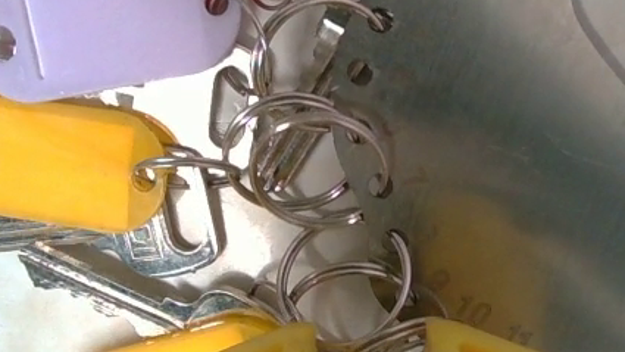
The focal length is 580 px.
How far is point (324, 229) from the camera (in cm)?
10.3
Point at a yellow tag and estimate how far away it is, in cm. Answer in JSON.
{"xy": [53, 162], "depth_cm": 10.0}
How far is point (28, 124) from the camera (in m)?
0.100
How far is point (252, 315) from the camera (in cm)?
10.7
